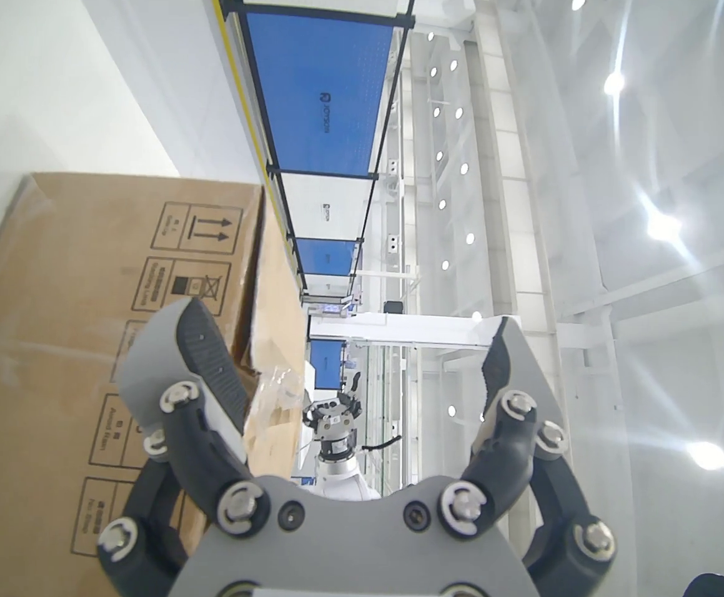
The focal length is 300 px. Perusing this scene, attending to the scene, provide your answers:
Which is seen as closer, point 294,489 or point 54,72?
point 294,489

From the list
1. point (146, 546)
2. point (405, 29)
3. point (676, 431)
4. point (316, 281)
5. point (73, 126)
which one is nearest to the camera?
point (146, 546)

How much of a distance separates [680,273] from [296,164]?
180.40 inches

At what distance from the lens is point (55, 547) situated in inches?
4.76

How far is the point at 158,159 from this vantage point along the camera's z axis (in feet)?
1.093

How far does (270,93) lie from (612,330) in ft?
16.933

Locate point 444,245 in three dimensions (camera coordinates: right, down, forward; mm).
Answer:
(2065, -1336, 7537)

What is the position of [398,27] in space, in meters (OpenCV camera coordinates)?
(0.222, -1.703, 1.825)

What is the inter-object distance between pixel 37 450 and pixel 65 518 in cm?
3.8

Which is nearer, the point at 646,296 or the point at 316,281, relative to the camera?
the point at 646,296

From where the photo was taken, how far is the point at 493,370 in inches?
4.14

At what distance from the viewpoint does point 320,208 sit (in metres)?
3.714

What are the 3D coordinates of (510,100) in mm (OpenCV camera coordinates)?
(3032, -4073, 6066)

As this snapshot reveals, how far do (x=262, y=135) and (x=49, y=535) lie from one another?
3110mm

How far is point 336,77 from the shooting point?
84.98 inches

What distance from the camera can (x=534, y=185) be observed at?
563.3 centimetres

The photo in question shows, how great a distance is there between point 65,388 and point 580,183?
20.423 feet

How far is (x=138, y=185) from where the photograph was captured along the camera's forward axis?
20.3 centimetres

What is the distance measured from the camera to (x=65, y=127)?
21.2cm

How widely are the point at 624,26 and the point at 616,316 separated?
4.199 metres

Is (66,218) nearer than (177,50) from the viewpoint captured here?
Yes

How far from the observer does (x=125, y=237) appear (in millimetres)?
188

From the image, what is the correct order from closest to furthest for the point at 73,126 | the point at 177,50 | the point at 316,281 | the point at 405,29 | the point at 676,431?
the point at 73,126 < the point at 177,50 < the point at 405,29 < the point at 676,431 < the point at 316,281
